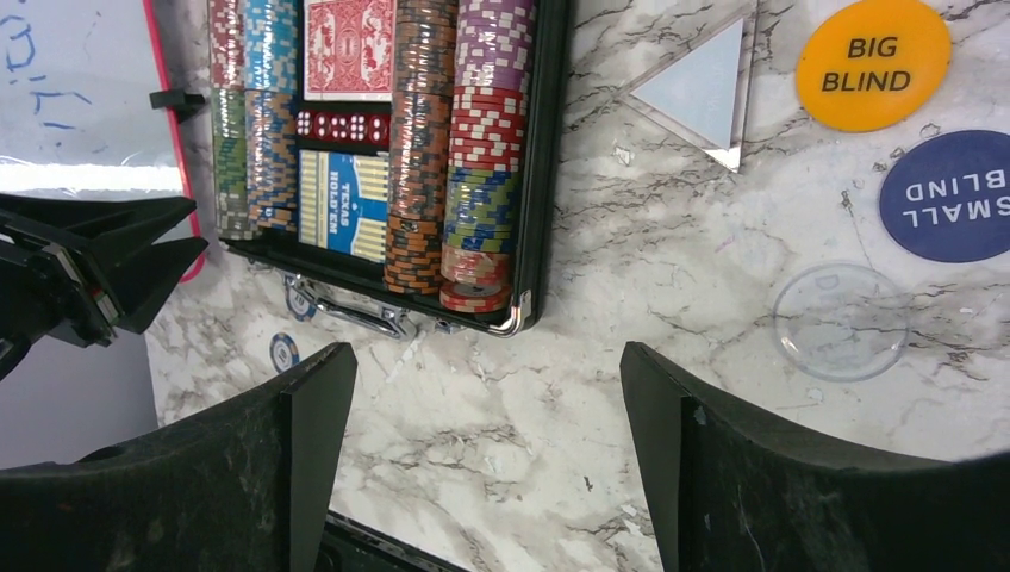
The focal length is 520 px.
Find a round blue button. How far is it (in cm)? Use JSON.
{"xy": [945, 191], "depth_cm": 18.9}
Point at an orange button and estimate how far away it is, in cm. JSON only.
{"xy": [874, 60], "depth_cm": 19.5}
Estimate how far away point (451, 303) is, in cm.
27.3
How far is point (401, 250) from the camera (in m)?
0.289
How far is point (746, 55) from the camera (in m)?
0.219
